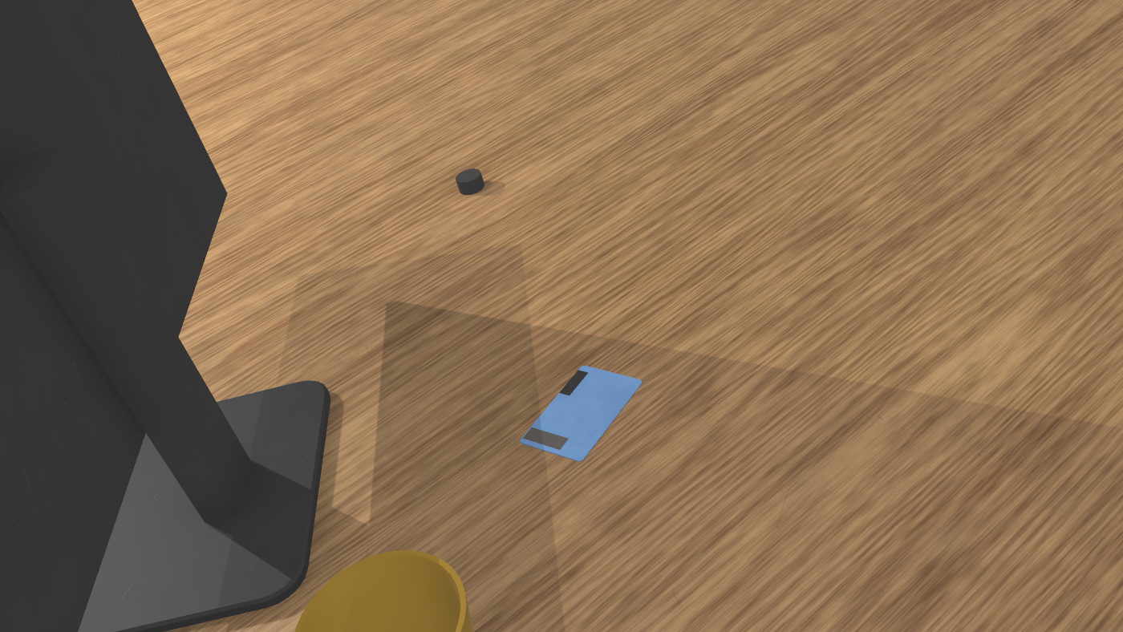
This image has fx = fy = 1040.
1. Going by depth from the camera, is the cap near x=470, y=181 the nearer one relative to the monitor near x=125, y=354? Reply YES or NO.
NO
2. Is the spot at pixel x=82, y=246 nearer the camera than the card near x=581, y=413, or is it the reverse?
spot at pixel x=82, y=246
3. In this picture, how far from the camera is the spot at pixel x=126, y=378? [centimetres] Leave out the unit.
64.9
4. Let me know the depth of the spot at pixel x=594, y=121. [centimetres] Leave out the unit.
109.4
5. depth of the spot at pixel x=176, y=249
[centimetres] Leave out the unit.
79.6
